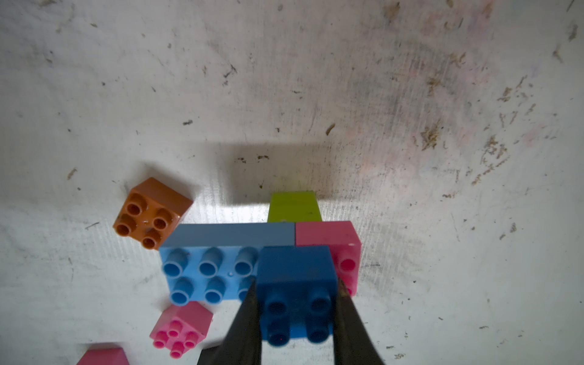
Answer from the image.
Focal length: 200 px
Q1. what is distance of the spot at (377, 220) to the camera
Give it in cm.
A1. 16 cm.

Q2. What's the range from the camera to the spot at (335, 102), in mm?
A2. 133 mm.

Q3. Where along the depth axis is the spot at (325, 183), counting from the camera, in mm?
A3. 150 mm.

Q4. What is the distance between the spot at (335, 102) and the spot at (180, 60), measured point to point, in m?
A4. 0.10 m.

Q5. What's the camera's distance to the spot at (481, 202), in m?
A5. 0.17 m.

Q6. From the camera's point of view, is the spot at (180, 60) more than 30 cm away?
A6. No.

